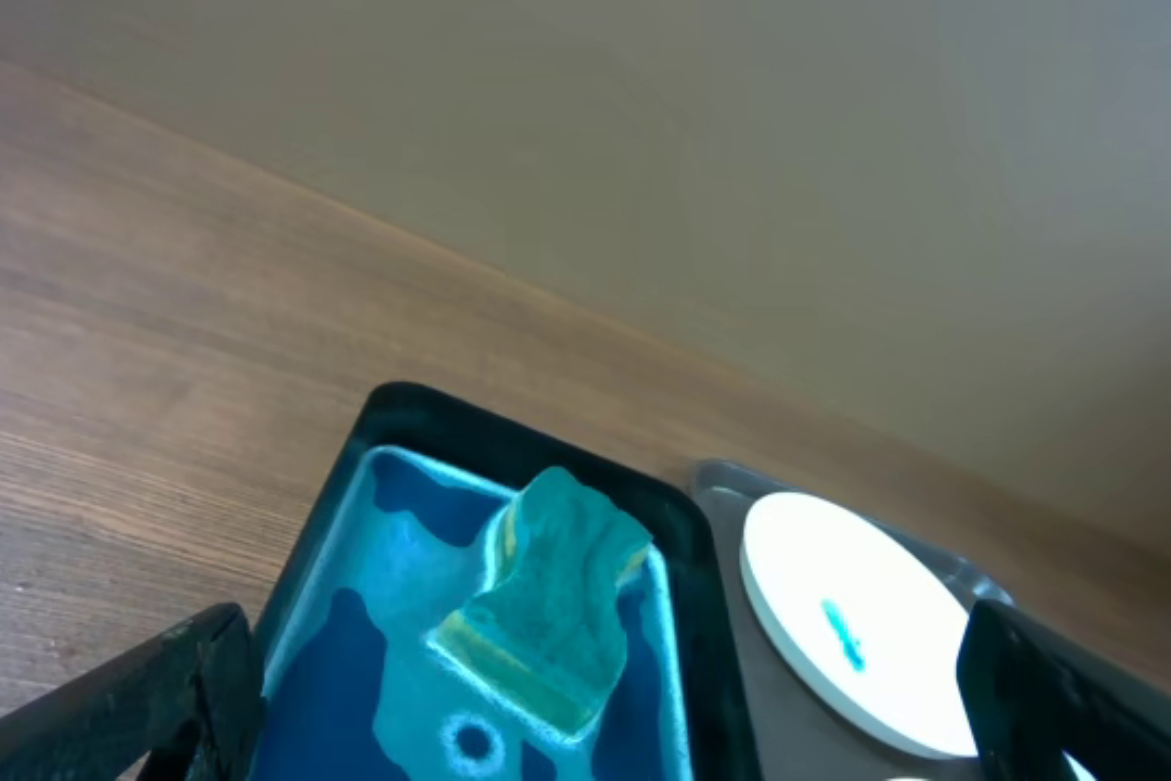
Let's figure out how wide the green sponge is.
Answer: 6.7 centimetres.
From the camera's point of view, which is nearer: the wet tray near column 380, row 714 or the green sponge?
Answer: The wet tray.
